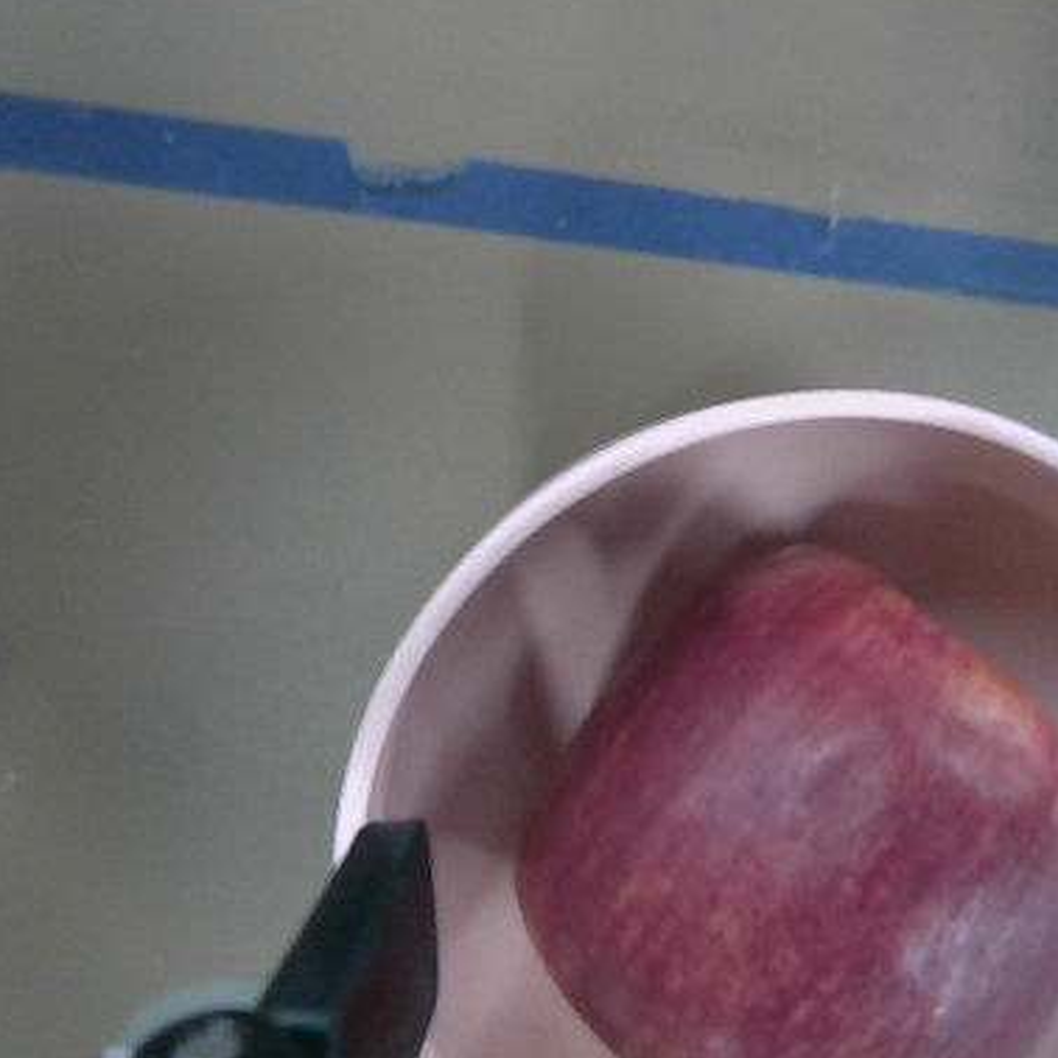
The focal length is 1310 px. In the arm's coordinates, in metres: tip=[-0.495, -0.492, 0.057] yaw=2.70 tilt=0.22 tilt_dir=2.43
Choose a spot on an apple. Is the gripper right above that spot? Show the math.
Apple: at (821, 860)
Spot straight below the gripper: (818, 851)
Offset right in the picture ≈ 0.000 m
Offset up in the picture ≈ -0.001 m
Picture right, in the arm's axes = (cos(yaw), sin(yaw)) = (cos(2.70), sin(2.70)) = (-0.904, 0.427)
Picture up, in the arm's axes = (-sin(yaw), cos(yaw)) = (-0.427, -0.904)
Move = offset right × picture right + offset up × picture up = 0.000 × (-0.904, 0.427) + (-0.001) × (-0.427, -0.904) = (0.000, 0.001) m
New position = tip + move = (-0.495, -0.492) + (0.000, 0.001) = (-0.495, -0.491) m
Distance to move = √(0.000² + 0.001²) = 0.001 m
Lined up (within 0.02 m)? 0.001 < 0.02, so yes
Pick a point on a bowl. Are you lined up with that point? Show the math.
Bowl: at (981, 516)
Spot straight below the gripper: (818, 851)
Offset right in the picture ≈ 0.032 m
Offset up in the picture ≈ 0.032 m
Picture right, in the arm's axes = (cos(yaw), sin(yaw)) = (cos(2.70), sin(2.70)) = (-0.904, 0.427)
Picture up, in the arm's axes = (-sin(yaw), cos(yaw)) = (-0.427, -0.904)
Move = offset right × picture right + offset up × picture up = 0.032 × (-0.904, 0.427) + 0.032 × (-0.427, -0.904) = (-0.043, -0.015) m
New position = tip + move = (-0.495, -0.492) + (-0.043, -0.015) = (-0.538, -0.507) m
Distance to move = √((-0.043)² + (-0.015)²) = 0.046 m
Lined up (within 0.02 m)? 0.046 ≥ 0.02, so no
